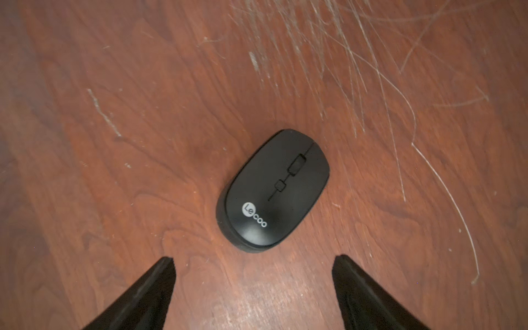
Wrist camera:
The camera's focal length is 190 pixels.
Q: The black mouse — how long is it in cm? Just the number.
A: 9.7
Q: In this image, is the black mouse narrower than 4 cm?
A: No.
Q: How far is the black mouse from me, looking through this camera in cm? Just the number.
A: 13.7
